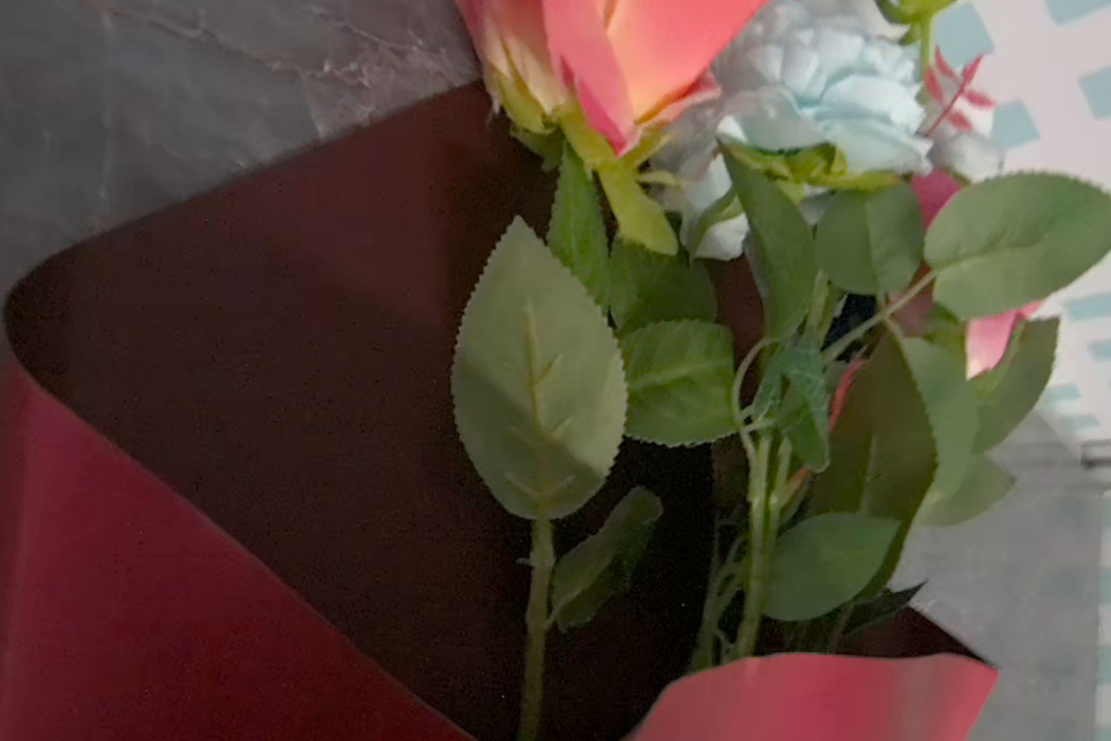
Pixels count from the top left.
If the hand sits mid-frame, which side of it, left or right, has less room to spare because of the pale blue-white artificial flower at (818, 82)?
Right

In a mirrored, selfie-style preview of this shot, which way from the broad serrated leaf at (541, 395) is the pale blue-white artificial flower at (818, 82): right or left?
Left

